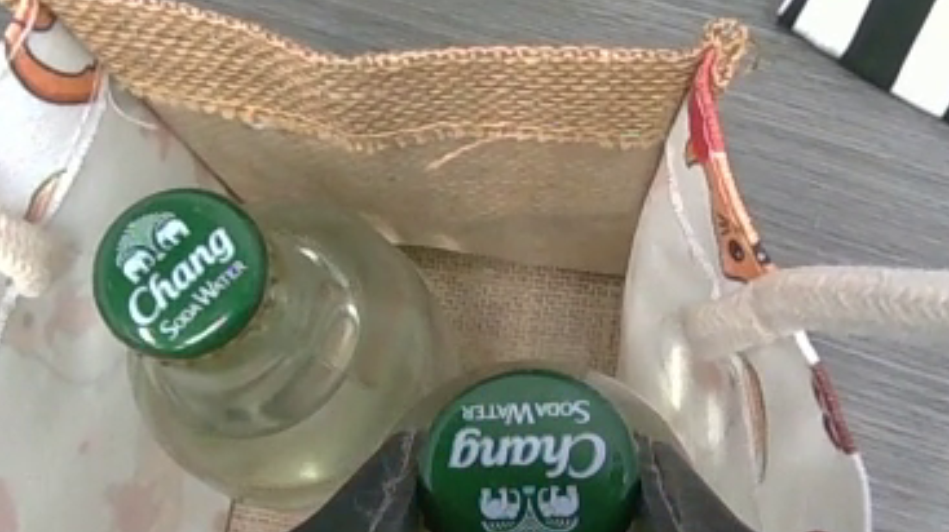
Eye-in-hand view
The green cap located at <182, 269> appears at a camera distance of 15 centimetres.
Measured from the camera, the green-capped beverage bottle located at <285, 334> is 17 centimetres away.
